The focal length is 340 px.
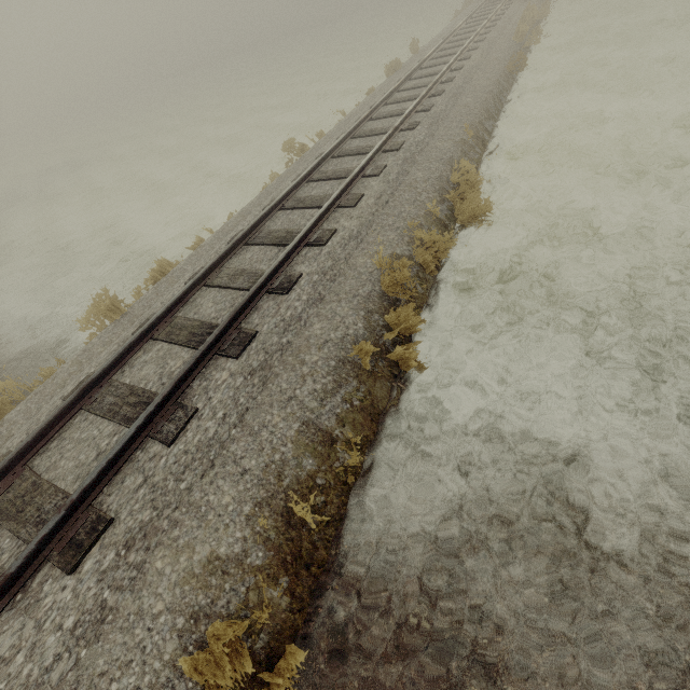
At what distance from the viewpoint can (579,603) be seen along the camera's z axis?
2924mm

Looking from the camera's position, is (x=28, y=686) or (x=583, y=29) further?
(x=583, y=29)

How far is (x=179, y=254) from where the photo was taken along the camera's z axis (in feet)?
33.7

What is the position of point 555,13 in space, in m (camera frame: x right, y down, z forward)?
(12.51, -19.68, 20.48)

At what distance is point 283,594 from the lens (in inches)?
128

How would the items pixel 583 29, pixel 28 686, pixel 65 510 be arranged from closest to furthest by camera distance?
pixel 28 686, pixel 65 510, pixel 583 29

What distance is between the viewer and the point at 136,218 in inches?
545

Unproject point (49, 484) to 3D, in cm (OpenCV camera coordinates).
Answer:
(-357, 168, 416)

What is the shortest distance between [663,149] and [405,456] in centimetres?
954

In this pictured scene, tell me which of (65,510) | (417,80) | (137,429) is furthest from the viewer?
(417,80)

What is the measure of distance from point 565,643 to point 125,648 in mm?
3672

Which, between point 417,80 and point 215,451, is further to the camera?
point 417,80

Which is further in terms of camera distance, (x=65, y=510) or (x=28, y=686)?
(x=65, y=510)

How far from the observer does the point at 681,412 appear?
382cm

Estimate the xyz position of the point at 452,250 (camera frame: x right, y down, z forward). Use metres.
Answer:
(2.08, -1.83, 6.70)

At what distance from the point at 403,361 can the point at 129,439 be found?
142 inches

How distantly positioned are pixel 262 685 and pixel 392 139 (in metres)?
10.9

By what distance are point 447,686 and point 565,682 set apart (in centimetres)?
88

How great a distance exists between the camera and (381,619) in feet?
10.4

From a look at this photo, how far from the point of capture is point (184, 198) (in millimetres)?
14195

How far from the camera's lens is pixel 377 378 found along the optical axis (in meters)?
4.71

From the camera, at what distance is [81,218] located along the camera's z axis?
1578cm

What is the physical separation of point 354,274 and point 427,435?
2.92 metres
